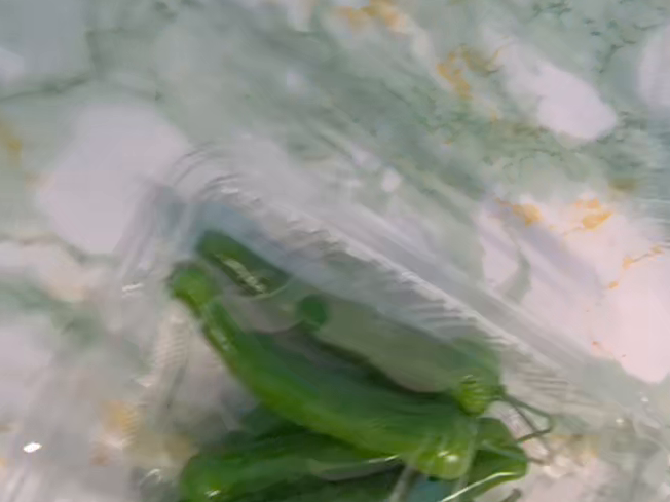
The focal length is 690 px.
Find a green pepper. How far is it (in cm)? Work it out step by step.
Location: (320, 395)
Endpoints: (195, 316), (467, 464)
Apparent size = √((467 - 195)² + (464 - 316)²) = 310 px
Physical size ≈ 9.7 cm
Distance = focal length × physical size / apparent size = 690 × 9.7 / 310 = 21.6 cm
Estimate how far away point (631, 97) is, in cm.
29.3
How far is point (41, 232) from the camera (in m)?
0.21
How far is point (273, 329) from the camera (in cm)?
23.2
